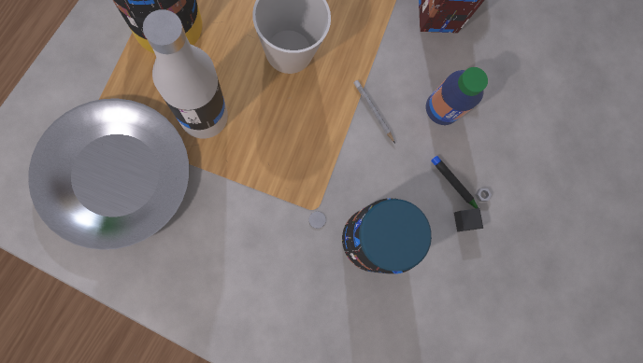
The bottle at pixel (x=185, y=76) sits 428 millimetres from the camera.
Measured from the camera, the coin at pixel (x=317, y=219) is 590 millimetres away.
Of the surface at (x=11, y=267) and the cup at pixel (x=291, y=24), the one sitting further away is the surface at (x=11, y=267).
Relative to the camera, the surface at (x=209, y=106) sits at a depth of 496 millimetres.
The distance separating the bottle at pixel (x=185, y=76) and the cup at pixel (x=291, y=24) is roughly 230 millimetres.
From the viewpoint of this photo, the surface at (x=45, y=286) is 1208 millimetres away.
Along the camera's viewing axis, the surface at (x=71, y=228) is 543 millimetres out.
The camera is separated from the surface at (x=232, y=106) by 603 millimetres.
